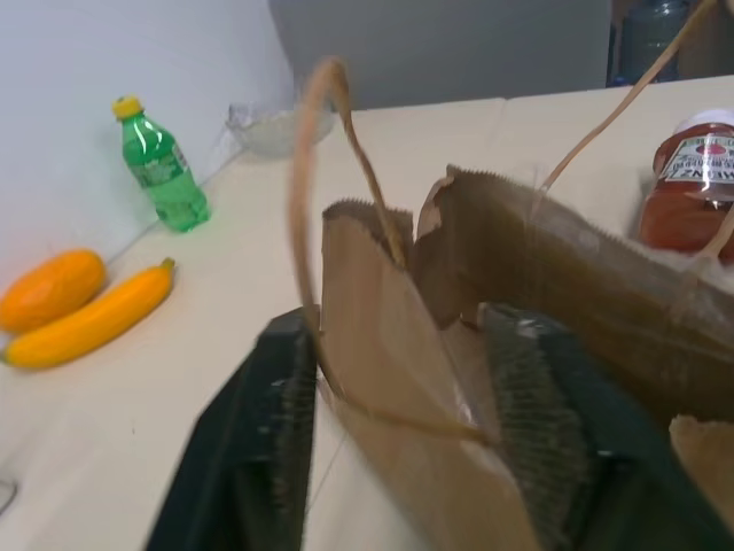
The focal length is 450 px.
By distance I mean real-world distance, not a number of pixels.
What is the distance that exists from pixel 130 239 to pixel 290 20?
0.48 metres

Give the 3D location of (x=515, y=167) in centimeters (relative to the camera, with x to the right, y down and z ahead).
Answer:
(15.8, -11.9, 48.0)

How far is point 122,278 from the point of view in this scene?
0.52m

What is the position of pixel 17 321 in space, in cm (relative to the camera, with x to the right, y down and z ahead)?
(-33.7, 4.2, 43.4)

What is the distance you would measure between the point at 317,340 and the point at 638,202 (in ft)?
1.30

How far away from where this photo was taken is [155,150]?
507mm

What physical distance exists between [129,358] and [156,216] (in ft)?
0.89

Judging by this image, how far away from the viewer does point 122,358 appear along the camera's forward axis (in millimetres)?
406

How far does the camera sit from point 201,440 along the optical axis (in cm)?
6.6

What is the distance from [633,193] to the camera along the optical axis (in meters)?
0.40

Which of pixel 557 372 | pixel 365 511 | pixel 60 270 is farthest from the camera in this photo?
pixel 60 270

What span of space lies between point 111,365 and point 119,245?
0.718ft

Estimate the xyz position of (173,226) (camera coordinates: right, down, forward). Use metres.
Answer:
(-0.243, -0.066, 0.571)

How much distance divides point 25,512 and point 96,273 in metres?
0.26

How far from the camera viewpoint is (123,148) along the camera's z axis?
0.51m

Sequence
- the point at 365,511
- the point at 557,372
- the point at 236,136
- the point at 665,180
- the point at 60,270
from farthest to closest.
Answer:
the point at 236,136
the point at 60,270
the point at 665,180
the point at 365,511
the point at 557,372

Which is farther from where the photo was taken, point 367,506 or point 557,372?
point 367,506

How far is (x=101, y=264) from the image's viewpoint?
49.7 cm

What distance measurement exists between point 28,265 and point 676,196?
0.59 metres

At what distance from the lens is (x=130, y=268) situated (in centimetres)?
53.7

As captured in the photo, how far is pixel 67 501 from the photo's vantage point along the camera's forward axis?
30.2cm

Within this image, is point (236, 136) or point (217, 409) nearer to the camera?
point (217, 409)

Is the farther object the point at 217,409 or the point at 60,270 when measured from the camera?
the point at 60,270
